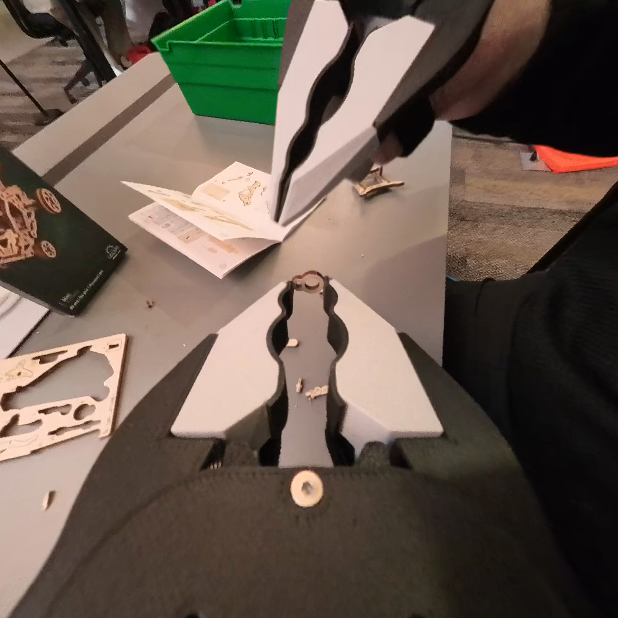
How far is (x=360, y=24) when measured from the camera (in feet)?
0.424

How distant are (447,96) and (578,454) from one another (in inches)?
8.33

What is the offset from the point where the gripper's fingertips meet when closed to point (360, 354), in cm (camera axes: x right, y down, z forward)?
(1.7, 3.0, -6.6)

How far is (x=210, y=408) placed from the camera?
0.224ft

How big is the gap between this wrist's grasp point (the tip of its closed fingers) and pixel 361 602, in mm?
128

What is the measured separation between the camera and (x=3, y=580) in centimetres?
16.7

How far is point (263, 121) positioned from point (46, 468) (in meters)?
0.508

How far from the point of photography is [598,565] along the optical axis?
5.06 inches

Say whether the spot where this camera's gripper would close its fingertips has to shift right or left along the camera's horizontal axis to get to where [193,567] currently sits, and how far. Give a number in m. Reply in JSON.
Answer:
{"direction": "left", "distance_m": 0.018}

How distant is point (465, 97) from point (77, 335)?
1.231 feet

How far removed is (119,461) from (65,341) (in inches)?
11.08

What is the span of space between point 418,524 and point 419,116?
0.167 metres

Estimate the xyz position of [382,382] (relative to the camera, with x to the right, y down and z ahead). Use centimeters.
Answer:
(2.1, 2.1, 7.5)

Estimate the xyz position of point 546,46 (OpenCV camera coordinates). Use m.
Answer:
(0.137, -0.151, 0.149)

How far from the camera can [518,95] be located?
0.557ft

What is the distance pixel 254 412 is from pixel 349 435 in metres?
0.027

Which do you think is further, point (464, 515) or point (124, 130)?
point (124, 130)

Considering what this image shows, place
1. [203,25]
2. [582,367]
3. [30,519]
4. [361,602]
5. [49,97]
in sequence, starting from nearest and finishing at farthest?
[361,602]
[582,367]
[30,519]
[203,25]
[49,97]

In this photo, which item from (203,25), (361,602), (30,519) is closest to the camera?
(361,602)

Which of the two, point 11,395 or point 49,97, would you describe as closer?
point 11,395

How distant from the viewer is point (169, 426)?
0.210 feet

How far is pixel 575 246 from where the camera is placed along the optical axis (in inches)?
7.13

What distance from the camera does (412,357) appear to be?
0.276 feet

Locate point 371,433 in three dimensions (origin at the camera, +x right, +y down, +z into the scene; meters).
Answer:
(0.016, 0.031, 0.065)

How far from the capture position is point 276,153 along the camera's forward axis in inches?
5.32

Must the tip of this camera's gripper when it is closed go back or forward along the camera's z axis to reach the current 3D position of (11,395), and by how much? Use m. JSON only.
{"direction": "forward", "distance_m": 0.080}

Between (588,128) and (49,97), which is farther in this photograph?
(49,97)
